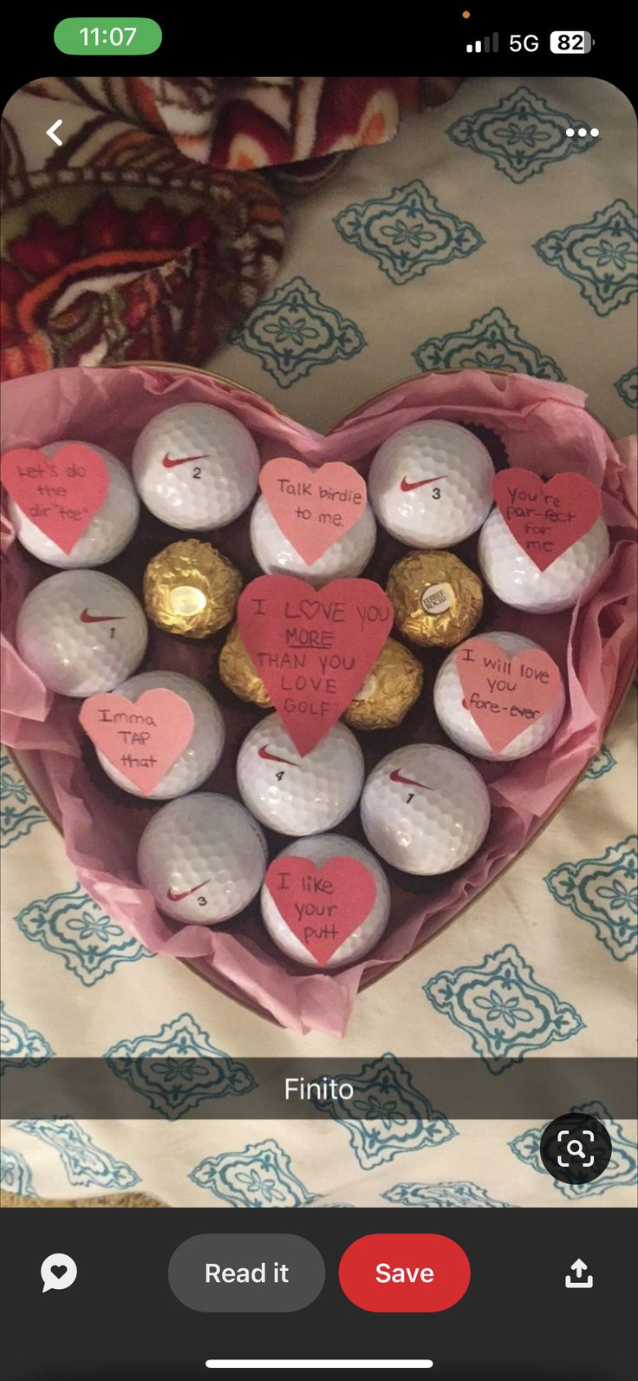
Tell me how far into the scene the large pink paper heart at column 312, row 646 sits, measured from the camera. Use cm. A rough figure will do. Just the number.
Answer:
44
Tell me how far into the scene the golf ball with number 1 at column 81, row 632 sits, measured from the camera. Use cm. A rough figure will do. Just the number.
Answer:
44
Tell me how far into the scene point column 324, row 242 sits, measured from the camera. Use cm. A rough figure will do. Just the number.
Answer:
51
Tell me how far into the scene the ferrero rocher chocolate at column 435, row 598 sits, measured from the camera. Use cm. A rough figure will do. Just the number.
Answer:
45
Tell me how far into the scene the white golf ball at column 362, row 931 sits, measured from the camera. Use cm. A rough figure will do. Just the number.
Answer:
44
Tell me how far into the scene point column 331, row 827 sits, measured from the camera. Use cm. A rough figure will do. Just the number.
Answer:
45
